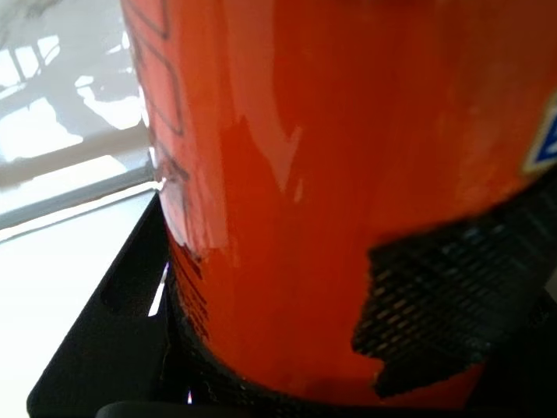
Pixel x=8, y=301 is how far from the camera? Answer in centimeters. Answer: 50.1 cm
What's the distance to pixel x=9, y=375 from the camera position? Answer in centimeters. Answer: 54.4 cm
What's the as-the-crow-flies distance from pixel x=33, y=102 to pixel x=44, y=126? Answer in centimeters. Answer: 2.3 cm
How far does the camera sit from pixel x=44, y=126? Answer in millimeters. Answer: 436 mm
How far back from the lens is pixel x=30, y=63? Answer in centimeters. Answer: 40.8 cm
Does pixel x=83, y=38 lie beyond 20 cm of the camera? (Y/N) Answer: Y
